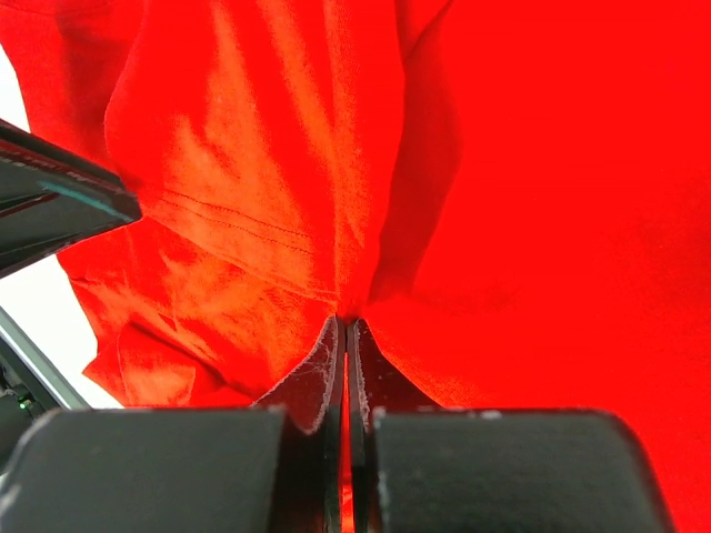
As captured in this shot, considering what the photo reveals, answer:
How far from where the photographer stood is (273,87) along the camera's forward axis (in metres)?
0.15

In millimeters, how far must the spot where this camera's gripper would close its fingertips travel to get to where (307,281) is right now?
30

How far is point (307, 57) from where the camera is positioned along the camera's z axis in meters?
0.14

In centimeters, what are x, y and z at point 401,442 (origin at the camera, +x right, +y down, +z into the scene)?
(0.4, 1.3, 3.3)

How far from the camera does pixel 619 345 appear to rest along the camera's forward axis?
12.2 cm

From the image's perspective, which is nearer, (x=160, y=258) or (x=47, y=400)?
(x=160, y=258)

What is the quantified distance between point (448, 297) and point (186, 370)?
0.529 feet

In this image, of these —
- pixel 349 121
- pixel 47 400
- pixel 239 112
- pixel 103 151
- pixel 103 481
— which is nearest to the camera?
pixel 103 481

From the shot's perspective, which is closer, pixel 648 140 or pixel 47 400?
pixel 648 140

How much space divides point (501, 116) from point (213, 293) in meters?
0.15

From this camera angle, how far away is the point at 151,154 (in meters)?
0.19

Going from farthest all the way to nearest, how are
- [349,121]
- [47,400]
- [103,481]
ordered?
1. [47,400]
2. [349,121]
3. [103,481]

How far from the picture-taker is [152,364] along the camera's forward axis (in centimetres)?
24.6

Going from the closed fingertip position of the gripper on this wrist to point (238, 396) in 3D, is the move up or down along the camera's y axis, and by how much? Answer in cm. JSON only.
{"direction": "down", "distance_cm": 4.5}

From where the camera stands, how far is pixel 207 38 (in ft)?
0.54

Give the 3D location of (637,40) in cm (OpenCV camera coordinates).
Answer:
(6.6, -5.3, 10.0)

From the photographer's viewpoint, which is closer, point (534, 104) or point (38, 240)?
point (534, 104)

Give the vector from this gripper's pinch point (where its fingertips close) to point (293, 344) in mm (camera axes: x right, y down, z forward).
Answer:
(-24, 13, 41)

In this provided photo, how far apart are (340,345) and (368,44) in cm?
8.6

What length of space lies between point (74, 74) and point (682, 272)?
272 mm

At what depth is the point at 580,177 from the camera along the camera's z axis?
0.374 feet

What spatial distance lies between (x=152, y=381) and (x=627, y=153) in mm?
247

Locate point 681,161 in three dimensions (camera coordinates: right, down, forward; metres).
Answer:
(0.078, -0.025, 0.102)

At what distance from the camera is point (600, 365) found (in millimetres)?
126

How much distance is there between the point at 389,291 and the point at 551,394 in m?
0.06

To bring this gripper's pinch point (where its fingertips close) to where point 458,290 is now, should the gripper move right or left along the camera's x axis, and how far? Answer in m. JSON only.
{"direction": "right", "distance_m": 0.036}

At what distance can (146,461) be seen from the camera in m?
0.03
